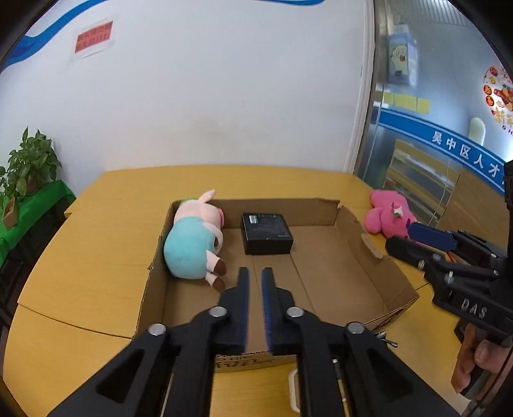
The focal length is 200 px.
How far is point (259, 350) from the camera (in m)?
0.244
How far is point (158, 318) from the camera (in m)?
0.246
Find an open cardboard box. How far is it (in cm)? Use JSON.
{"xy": [369, 257], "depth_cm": 39.4}
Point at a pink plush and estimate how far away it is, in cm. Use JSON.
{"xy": [390, 217], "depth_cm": 49.8}
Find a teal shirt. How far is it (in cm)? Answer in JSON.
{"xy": [192, 237], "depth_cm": 29.8}
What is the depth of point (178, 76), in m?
0.616
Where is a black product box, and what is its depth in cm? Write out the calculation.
Pixel: (266, 231)
Endpoints: (242, 234), (291, 234)
Size in the image = 291 - 242 = 49 px
Actual size ≈ 10.5 cm
Distance from the camera = focal length · actual size / size in the image = 200 · 10.5 / 49 = 42.9 cm
